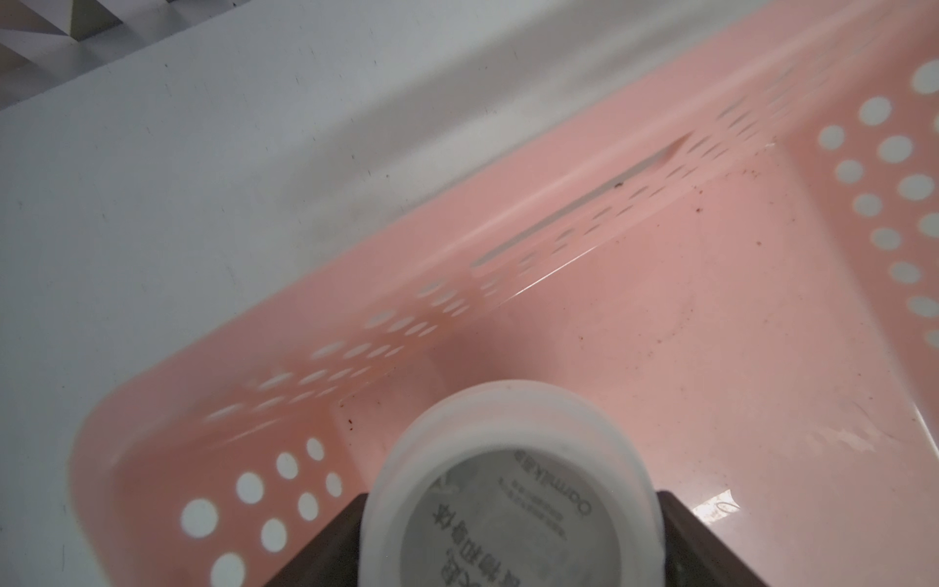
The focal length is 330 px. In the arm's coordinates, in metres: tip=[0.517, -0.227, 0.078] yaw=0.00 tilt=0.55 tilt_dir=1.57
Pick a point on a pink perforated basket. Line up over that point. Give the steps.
Pink perforated basket: at (689, 261)
Where the gripper would land: (495, 498)
Offset right in the picture ≈ 0.090 m
Offset up in the picture ≈ 0.077 m
Picture right, in the arm's axes = (cos(yaw), sin(yaw)) = (cos(0.00), sin(0.00)) = (1.000, 0.000)
Picture up, in the arm's axes = (-sin(yaw), cos(yaw)) = (0.000, 1.000)
Move = offset right × picture right + offset up × picture up = 0.090 × (1.000, 0.000) + 0.077 × (0.000, 1.000) = (0.090, 0.077) m
Goal = tip + move = (0.517, -0.227) + (0.090, 0.077) = (0.607, -0.150) m
Length of the move = √(0.090² + 0.077²) = 0.118 m
Lined up before the move (within 0.02 m)? 0.118 ≥ 0.02, so no
